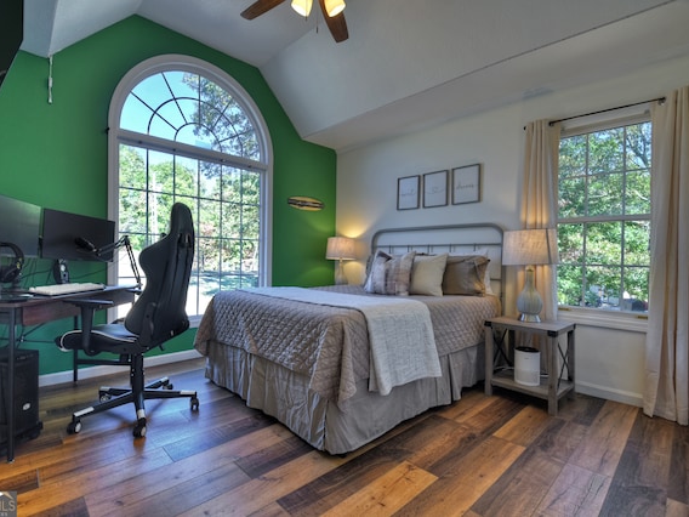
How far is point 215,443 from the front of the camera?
1.84 m

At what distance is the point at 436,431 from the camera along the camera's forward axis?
208 centimetres

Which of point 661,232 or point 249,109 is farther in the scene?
point 249,109

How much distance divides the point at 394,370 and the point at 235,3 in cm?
323

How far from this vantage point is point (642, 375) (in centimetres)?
253

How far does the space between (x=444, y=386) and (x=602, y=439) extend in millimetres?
883

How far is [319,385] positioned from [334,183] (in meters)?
3.53

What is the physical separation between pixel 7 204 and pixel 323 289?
2.32m

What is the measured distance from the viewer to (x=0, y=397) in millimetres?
1657

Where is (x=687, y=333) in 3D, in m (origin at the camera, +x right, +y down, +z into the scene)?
(2.16, 0.47, 2.28)

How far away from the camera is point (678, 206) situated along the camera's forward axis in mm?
2335

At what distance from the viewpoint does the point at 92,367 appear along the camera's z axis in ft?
9.05

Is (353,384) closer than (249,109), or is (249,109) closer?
(353,384)

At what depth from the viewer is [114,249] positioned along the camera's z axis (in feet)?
9.16

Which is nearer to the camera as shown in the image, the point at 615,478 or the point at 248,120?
the point at 615,478

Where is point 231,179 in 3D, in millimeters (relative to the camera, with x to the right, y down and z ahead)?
(-1269, -883, 3758)

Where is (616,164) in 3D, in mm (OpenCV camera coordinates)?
(2103, -728, 2771)

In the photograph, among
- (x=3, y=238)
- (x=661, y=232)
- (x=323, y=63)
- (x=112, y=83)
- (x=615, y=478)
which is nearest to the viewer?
(x=615, y=478)

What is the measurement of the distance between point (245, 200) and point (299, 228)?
30.9 inches

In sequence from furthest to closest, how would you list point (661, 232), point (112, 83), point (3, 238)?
point (112, 83) > point (661, 232) > point (3, 238)

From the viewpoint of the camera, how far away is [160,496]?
55.3 inches

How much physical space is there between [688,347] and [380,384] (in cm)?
205

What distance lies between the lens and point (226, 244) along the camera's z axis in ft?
12.3
